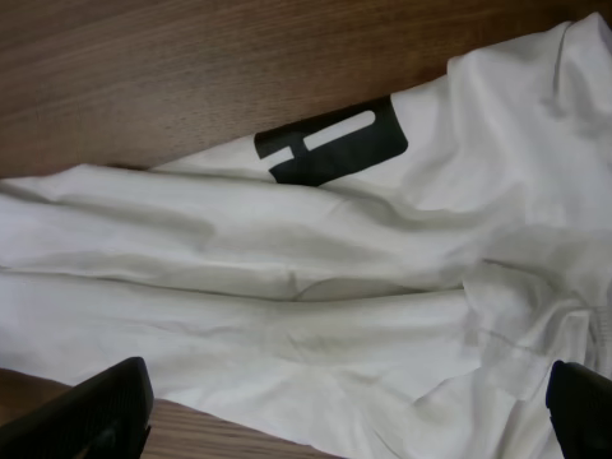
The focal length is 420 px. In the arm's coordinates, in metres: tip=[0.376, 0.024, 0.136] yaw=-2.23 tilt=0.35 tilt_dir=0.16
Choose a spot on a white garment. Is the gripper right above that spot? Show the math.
White garment: pixel (352, 313)
Where the gripper would land: (423, 252)
Gap right in the image: about -0.037 m
Gap up in the image: about -0.037 m
Image right, in the arm's axes = (cos(yaw), sin(yaw)) = (cos(-2.23), sin(-2.23)) = (-0.612, -0.790)
Image up, in the arm's axes = (-sin(yaw), cos(yaw)) = (0.790, -0.612)
Move = gap right * image right + gap up * image up = -0.037 * (-0.612, -0.790) + (-0.037) * (0.790, -0.612) = (-0.007, 0.052) m
Goal = tip + move = (0.376, 0.024) + (-0.007, 0.052) = (0.369, 0.076) m
Distance to move = sqrt((-0.007)^2 + 0.052^2) = 0.052 m
Lined up (within 0.02 m)? 0.052 >= 0.02, so no
